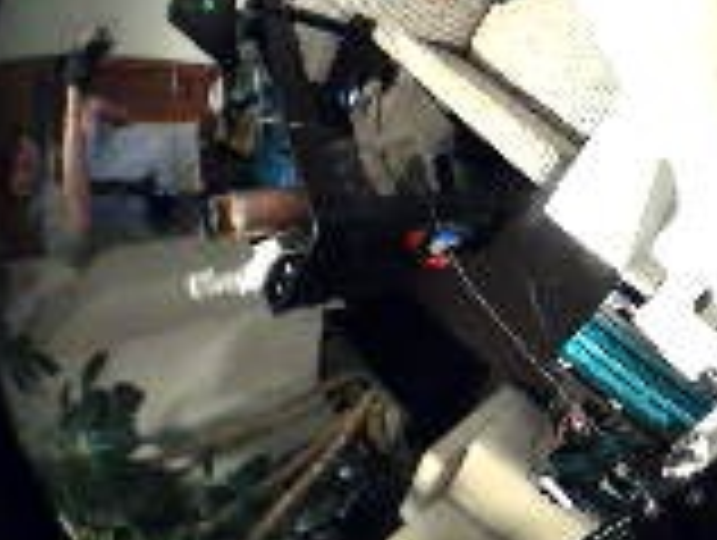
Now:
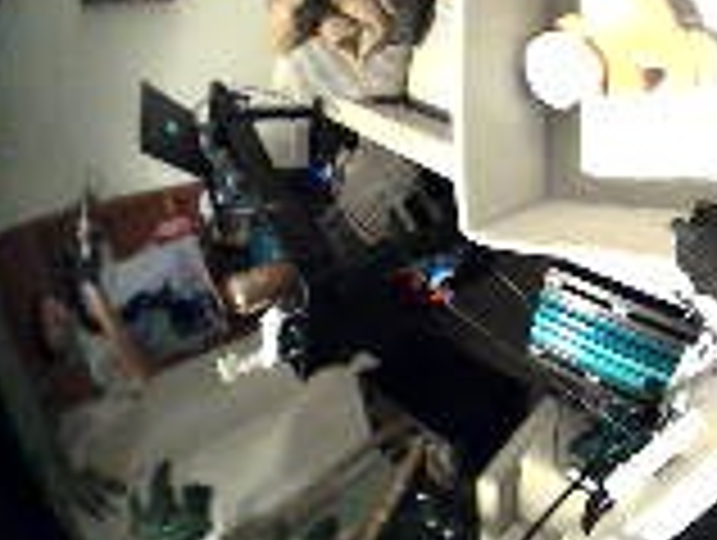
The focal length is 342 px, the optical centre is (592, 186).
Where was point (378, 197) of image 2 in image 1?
[402, 142]
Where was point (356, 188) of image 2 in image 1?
[383, 126]
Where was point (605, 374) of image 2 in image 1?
[629, 403]
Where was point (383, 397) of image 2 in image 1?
[345, 344]
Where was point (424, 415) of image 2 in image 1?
[386, 375]
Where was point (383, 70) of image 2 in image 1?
[455, 14]
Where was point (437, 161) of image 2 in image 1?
[498, 135]
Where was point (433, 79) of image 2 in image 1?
[505, 43]
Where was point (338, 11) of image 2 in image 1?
out of view
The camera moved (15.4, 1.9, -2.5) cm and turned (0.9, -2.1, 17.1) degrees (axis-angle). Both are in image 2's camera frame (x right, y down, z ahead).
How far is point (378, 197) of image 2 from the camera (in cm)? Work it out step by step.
In image 1: (402, 142)
Lens distortion: too large to triangulate
Depth ≈ 110.9 cm
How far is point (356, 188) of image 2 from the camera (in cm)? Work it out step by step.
In image 1: (383, 126)
Lens distortion: too large to triangulate
Depth ≈ 115.3 cm
